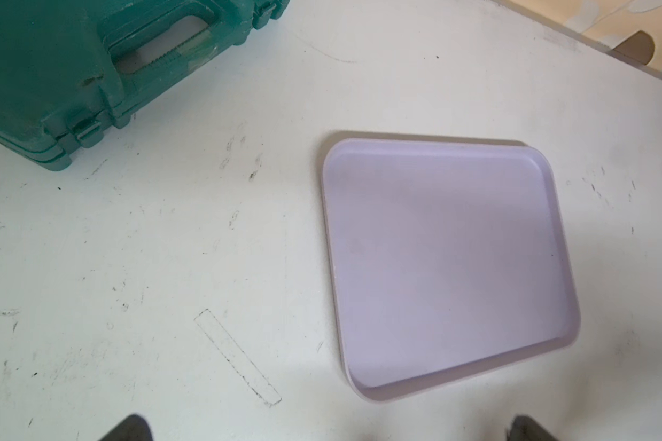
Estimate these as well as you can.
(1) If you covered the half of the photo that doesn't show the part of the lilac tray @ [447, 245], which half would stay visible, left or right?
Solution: right
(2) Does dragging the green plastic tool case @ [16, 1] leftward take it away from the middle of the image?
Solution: yes
